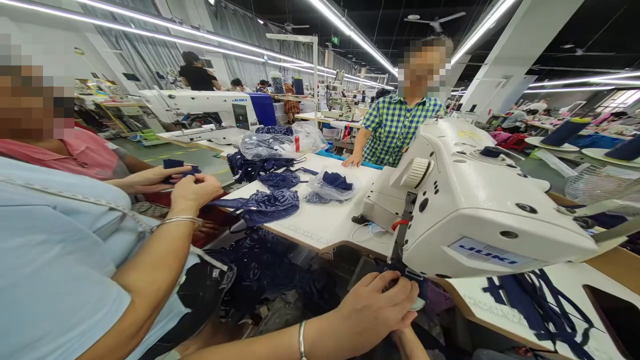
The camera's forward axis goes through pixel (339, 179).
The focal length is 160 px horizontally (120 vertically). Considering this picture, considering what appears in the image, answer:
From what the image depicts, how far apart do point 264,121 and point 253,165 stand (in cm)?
60.8

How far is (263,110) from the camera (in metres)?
1.093

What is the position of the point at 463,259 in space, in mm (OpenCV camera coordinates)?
(118, 101, 150)

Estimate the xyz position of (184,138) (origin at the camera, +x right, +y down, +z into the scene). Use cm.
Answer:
(-81.9, -28.4, 83.5)

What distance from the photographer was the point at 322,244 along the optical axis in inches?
17.27

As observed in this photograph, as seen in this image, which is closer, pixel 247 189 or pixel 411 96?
pixel 247 189

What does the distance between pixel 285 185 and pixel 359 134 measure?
0.608 m

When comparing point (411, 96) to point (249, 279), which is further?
point (411, 96)

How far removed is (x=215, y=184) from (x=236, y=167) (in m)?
0.509

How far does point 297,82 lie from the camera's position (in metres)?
0.862

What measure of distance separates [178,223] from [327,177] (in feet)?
1.498

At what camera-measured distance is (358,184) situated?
2.094 ft

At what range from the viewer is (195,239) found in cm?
68.9

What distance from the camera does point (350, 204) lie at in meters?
0.576

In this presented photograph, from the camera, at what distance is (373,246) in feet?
1.456

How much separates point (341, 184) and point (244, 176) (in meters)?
0.506

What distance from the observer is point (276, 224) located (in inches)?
18.95

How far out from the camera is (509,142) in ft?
16.035

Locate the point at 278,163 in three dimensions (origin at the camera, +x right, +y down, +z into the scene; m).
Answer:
(-0.284, -0.096, 0.748)

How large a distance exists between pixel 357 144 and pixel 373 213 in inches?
23.77
